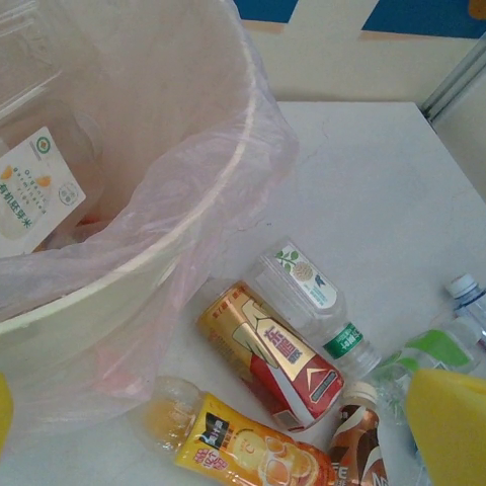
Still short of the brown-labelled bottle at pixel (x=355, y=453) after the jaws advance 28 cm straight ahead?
No.

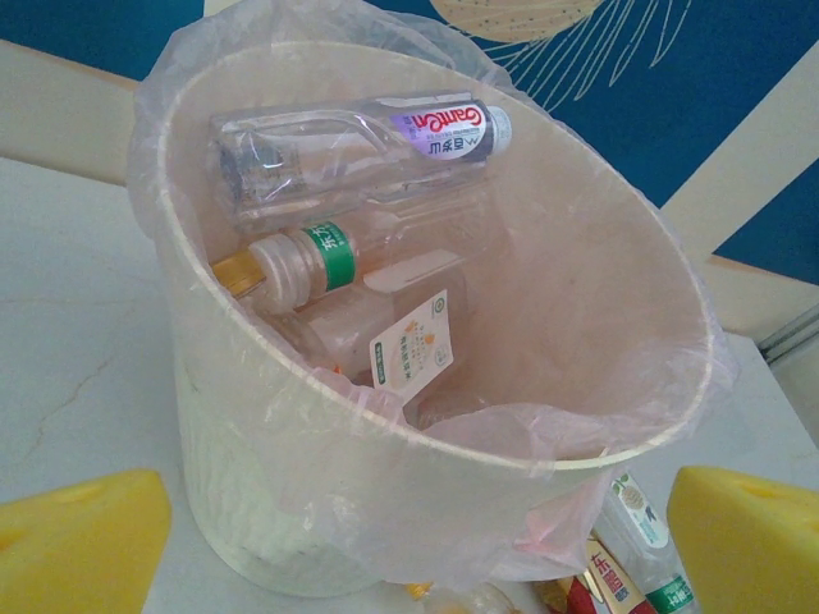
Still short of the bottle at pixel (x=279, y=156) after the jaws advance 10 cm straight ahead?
Yes.

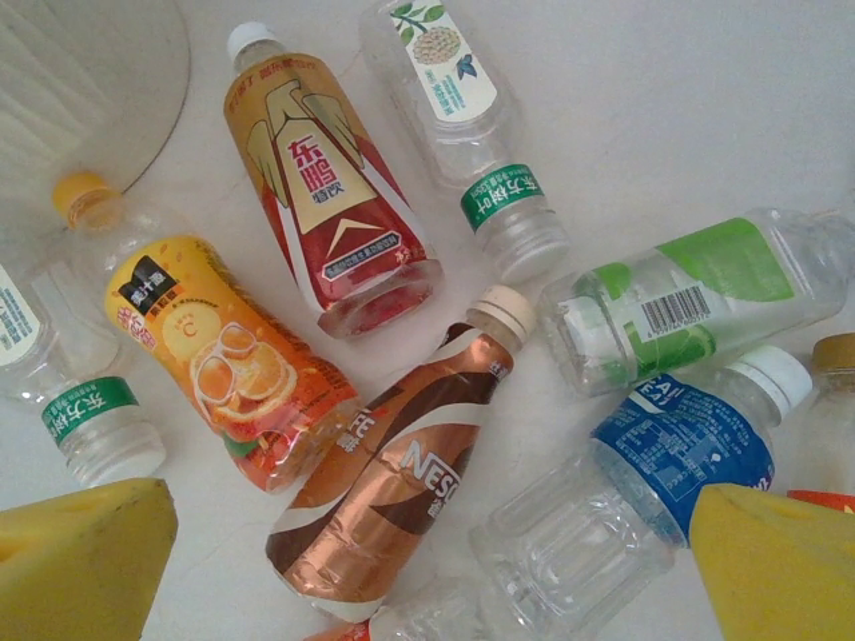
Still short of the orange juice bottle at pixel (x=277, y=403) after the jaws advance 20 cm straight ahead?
No.

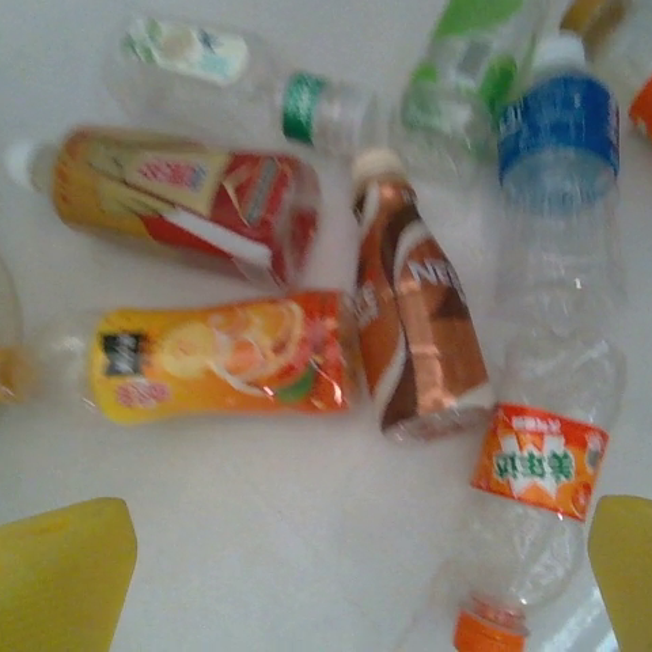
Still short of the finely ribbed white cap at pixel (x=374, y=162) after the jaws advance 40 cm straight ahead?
No.

